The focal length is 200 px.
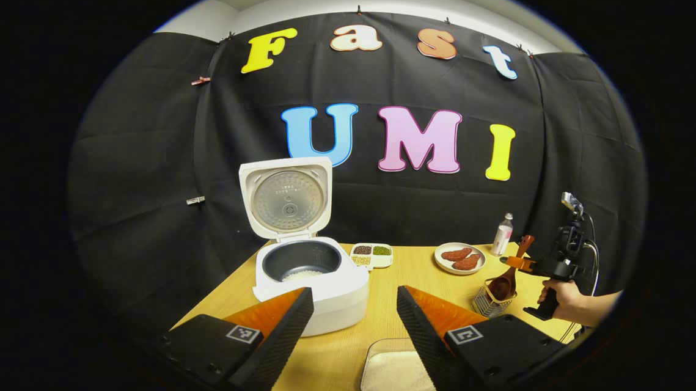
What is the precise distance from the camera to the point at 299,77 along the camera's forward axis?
709 millimetres

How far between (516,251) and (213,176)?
1.525 metres

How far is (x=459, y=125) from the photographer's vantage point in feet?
2.230

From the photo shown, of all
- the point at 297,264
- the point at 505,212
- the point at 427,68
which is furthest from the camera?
the point at 505,212

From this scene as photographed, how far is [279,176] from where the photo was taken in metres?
0.473

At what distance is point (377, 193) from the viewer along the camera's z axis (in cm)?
80.1

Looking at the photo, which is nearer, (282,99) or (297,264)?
(297,264)

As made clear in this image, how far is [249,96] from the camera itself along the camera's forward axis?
74.9cm

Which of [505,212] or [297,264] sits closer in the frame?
[297,264]

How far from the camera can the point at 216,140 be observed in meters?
0.802

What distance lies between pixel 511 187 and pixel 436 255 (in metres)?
0.563

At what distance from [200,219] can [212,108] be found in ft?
2.192

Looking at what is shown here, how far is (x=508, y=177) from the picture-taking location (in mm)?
698

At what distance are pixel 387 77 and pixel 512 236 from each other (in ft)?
3.618

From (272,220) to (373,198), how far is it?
1.428ft

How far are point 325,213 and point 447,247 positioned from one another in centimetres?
52.1

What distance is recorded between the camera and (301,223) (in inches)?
22.44

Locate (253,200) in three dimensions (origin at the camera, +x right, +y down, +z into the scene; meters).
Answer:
(-0.248, 0.013, 0.469)

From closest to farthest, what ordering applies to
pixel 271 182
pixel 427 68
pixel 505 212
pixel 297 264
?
1. pixel 271 182
2. pixel 297 264
3. pixel 427 68
4. pixel 505 212

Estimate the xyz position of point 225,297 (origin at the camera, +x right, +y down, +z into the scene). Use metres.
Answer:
(-0.381, 0.353, 0.437)

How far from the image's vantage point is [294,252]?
1.776 ft

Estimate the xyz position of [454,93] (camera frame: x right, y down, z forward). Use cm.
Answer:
(45.4, -50.4, 64.3)

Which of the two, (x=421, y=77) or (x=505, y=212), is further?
(x=505, y=212)
